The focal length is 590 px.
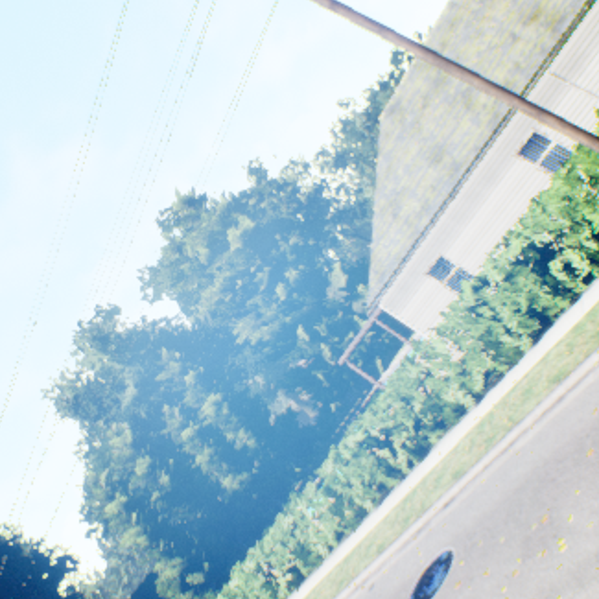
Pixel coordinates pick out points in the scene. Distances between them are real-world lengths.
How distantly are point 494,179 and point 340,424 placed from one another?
127 ft

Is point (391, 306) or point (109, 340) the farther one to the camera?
point (109, 340)

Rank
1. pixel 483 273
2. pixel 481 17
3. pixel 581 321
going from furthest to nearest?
pixel 481 17 > pixel 483 273 > pixel 581 321

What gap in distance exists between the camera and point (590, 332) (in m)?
10.6

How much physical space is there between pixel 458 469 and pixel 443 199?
12.2m

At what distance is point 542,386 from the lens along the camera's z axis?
35.5ft

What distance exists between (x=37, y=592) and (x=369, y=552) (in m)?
52.3

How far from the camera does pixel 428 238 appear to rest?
74.7ft

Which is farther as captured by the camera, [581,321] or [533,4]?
[533,4]

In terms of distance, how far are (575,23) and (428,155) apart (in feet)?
19.9

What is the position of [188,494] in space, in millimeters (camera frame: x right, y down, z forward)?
(-8031, 13908, 41135)

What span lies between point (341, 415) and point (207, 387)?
1738 centimetres

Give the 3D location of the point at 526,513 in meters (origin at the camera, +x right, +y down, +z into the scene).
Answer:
(2.81, 2.75, 8.23)

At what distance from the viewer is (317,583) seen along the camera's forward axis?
53.1 ft

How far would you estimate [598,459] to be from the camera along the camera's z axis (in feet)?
24.8

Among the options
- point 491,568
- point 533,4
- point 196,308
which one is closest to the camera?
point 491,568

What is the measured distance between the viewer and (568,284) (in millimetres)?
12684

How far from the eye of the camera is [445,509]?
37.2 feet

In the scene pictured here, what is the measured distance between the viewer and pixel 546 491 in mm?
8163

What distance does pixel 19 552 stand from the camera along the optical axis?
5219cm

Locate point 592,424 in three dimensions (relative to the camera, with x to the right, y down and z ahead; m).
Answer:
(3.64, 1.61, 8.36)

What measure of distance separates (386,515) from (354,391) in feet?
182

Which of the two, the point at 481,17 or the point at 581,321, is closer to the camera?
the point at 581,321
